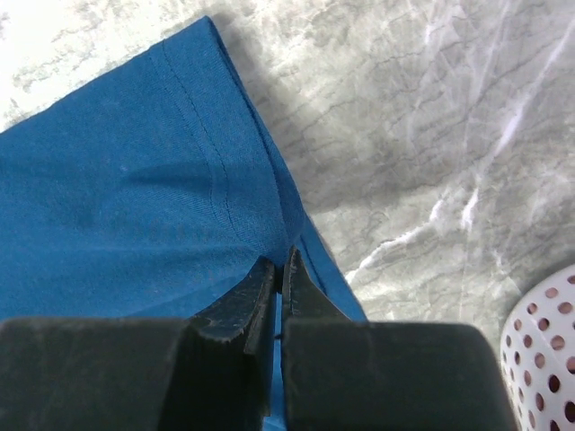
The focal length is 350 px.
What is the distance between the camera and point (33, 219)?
16.4 centimetres

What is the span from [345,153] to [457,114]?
49 mm

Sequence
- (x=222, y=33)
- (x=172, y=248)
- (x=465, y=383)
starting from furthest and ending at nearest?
(x=172, y=248)
(x=222, y=33)
(x=465, y=383)

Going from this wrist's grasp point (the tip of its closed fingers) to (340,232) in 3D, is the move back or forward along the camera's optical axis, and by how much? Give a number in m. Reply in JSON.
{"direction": "forward", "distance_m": 0.024}

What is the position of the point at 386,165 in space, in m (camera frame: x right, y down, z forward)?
(0.041, -0.022, 0.157)

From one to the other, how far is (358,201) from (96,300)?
0.15m

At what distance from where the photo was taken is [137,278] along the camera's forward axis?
0.586 feet

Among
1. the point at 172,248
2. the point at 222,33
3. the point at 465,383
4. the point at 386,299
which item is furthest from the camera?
the point at 386,299

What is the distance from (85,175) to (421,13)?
154mm

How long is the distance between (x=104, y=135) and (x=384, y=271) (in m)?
0.15

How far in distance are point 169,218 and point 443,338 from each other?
14.5cm

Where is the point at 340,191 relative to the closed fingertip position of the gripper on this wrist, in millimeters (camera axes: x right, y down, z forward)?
(26, -29, 15)

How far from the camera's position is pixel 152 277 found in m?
0.18

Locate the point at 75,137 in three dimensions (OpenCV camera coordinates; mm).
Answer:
(-93, -32, 149)

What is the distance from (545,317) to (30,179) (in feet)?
0.79

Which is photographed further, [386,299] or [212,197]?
[386,299]

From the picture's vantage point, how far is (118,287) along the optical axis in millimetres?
182

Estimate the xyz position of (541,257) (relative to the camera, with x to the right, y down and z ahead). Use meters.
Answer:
(0.125, 0.022, 0.177)

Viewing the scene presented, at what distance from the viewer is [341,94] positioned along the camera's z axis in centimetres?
14.4

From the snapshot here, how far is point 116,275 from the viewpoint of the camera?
0.18 m

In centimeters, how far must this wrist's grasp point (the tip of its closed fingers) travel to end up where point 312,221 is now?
3.0

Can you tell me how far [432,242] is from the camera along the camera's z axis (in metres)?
0.17

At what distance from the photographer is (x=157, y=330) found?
3.3 centimetres

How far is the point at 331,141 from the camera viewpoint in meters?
0.15

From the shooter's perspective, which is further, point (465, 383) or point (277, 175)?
point (277, 175)

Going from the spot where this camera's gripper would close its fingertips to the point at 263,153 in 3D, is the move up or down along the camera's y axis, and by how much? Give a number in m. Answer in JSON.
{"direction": "up", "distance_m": 0.044}
